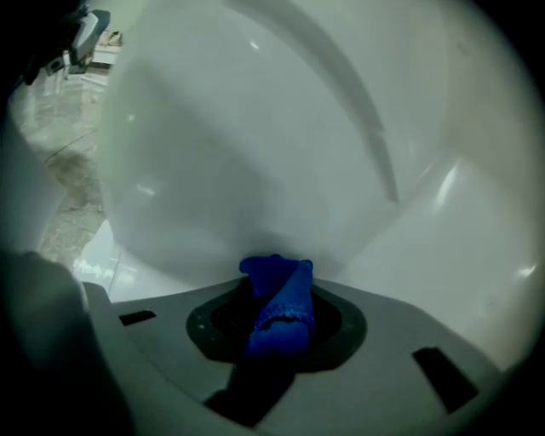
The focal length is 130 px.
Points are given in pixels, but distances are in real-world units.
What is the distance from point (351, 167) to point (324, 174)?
1.14 inches

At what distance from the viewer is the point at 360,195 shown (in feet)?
0.35

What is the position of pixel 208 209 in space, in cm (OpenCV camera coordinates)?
(-4.6, -0.4, 8.5)

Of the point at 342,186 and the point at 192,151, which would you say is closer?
the point at 192,151

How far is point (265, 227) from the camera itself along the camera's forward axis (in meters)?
0.10

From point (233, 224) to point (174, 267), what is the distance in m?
0.06

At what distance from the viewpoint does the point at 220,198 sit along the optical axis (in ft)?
0.28

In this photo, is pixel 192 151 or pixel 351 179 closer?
pixel 192 151

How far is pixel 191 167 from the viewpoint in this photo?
7.7cm

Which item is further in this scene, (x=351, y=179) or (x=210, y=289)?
(x=351, y=179)

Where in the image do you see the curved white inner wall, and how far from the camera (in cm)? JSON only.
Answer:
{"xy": [255, 145], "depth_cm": 8.4}

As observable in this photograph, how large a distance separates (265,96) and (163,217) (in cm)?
11.9

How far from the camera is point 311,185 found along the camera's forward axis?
9.6 cm

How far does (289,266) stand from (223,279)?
55 millimetres

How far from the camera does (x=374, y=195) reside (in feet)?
0.35

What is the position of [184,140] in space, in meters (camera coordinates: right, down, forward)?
(-0.063, -0.053, 0.072)

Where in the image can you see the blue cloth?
(279, 308)

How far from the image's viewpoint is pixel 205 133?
75 millimetres

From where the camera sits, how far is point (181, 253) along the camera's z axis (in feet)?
0.28
